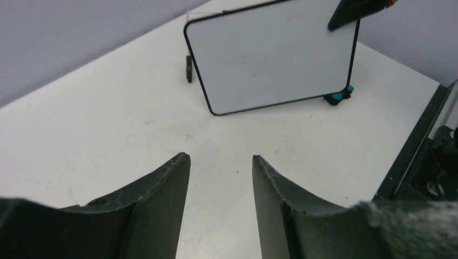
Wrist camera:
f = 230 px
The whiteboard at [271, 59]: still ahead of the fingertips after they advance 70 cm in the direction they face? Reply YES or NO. NO.
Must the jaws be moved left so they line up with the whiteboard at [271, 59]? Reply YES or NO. NO.
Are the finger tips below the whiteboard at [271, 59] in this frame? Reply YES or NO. YES.
